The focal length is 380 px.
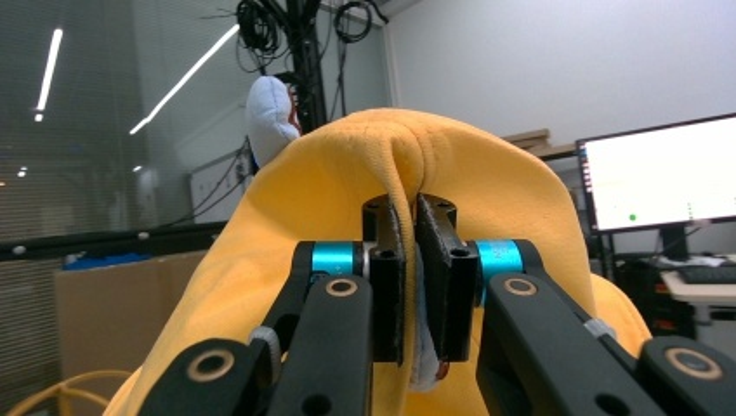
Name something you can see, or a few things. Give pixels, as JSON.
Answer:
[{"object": "yellow cloth", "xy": [408, 174]}]

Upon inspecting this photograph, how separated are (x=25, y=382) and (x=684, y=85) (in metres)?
4.182

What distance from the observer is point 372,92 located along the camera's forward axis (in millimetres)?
3892

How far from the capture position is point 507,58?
3289mm

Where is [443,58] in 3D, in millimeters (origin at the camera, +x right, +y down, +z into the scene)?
(751, -1496, 3727)

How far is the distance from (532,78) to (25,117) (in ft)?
11.308

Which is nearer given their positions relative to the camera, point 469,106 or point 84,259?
point 84,259

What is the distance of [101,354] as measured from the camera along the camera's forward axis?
135.0cm

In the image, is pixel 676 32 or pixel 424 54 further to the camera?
pixel 424 54

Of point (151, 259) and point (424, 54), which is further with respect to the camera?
point (424, 54)

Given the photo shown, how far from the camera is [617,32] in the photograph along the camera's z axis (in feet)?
8.956

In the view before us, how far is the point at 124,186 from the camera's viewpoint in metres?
2.210

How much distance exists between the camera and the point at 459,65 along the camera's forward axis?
142.23 inches

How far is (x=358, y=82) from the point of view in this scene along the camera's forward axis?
377.0 centimetres

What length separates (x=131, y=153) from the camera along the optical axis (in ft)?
7.415

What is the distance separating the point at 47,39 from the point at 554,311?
285.2 cm

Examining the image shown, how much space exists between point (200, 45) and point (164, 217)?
1249 millimetres

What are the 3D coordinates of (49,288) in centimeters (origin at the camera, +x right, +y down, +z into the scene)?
(-166.1, 41.7, 195.0)
